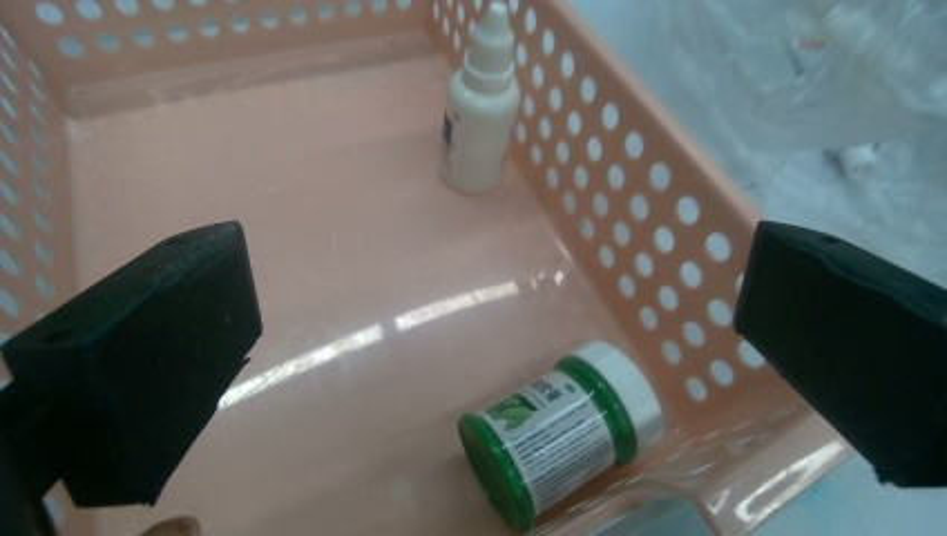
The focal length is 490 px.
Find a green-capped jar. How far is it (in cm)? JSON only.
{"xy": [559, 429], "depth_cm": 14.2}
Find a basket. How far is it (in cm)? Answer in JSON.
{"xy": [659, 211], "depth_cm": 16.3}
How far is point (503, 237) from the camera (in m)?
0.22
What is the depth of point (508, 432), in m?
0.14
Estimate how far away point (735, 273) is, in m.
0.14
